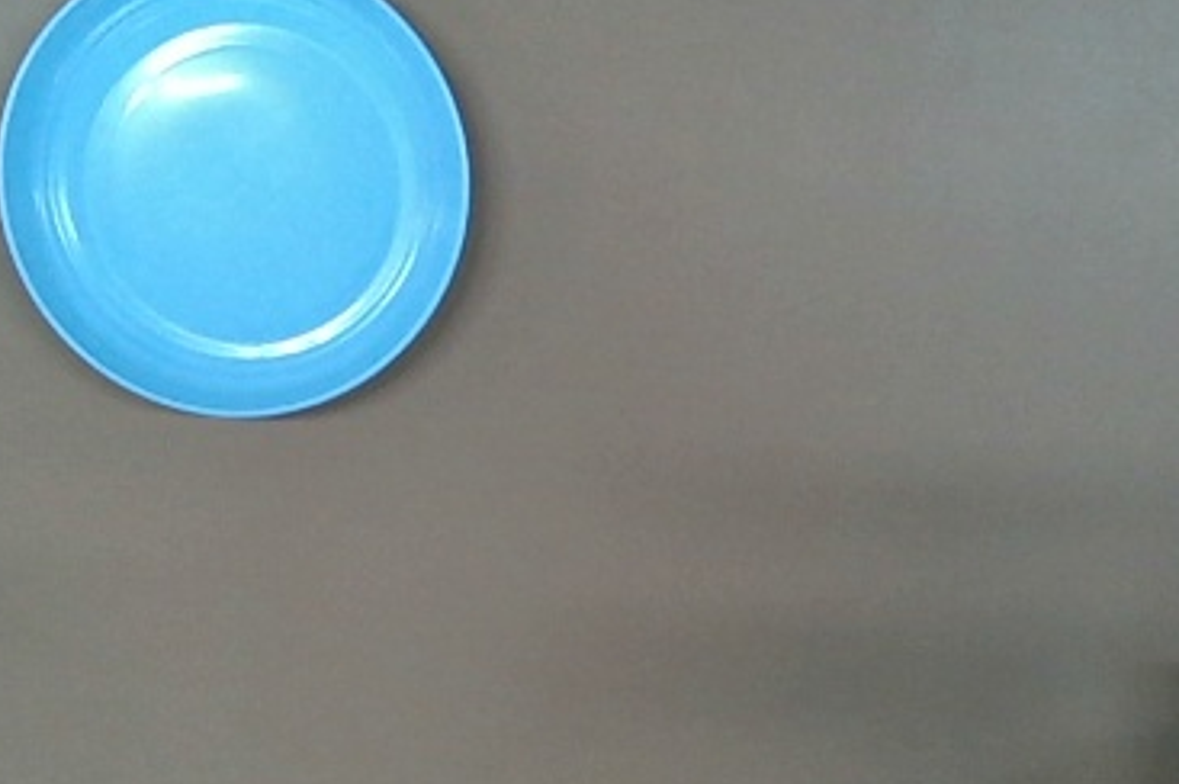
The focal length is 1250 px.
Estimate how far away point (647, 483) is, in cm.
57.5
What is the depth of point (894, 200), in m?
0.553
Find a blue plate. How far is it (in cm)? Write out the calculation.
Pixel: (232, 139)
Opposite edges: (1, 179), (467, 179)
Apparent size = 467 − 1 = 466 px
Physical size ≈ 19.8 cm
Depth = focal length × physical size ÷ apparent size = 1250 × 19.8 ÷ 466 = 53.1 cm
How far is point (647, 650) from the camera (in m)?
0.591
